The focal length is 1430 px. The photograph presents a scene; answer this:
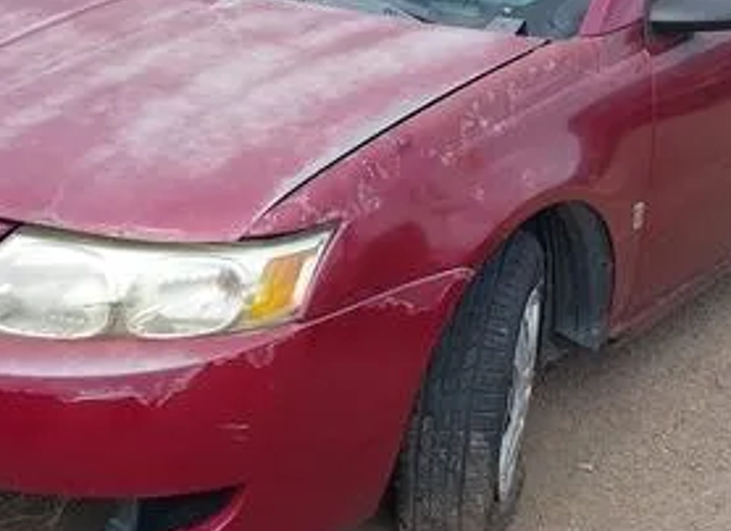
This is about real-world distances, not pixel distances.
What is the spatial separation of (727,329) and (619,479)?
1003 mm

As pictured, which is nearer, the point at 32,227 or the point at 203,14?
the point at 32,227

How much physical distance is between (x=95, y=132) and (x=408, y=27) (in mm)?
795

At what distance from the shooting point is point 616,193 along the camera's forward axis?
10.1 feet

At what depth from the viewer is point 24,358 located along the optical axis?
229 cm

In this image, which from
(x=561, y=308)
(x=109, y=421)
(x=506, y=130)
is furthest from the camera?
(x=561, y=308)

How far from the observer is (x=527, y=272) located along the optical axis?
286cm

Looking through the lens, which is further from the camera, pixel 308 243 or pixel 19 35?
pixel 19 35

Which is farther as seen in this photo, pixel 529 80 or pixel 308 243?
pixel 529 80

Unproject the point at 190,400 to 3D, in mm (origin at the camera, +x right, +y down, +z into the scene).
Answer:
(-279, 215, 2294)

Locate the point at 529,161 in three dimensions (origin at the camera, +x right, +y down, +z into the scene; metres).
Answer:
(0.32, -0.20, 2.77)

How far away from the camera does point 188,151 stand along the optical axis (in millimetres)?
2459

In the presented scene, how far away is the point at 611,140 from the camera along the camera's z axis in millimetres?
3030

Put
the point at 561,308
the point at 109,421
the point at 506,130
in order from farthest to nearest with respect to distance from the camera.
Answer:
1. the point at 561,308
2. the point at 506,130
3. the point at 109,421

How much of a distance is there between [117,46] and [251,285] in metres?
0.80

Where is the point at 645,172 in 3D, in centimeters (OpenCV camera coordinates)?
(62, -21, 320)

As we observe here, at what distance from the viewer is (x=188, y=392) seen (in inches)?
90.1

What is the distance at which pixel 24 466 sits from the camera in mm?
2318

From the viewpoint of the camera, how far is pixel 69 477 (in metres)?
2.33

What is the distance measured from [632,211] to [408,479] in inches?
32.1

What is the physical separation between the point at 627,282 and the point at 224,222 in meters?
1.26

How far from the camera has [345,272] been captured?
7.85 ft

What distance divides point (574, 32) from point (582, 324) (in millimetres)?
655
